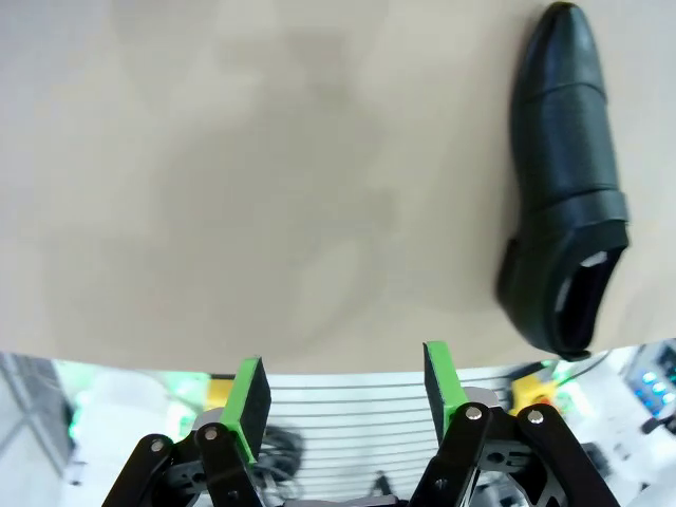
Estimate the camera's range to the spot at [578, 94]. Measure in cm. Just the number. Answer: 21.4
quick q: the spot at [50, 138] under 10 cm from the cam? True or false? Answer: false
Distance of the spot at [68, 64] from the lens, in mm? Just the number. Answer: 192
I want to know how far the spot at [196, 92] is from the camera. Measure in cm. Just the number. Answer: 22.2
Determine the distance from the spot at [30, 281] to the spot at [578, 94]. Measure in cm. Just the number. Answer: 45.4
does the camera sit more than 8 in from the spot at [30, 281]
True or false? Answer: true
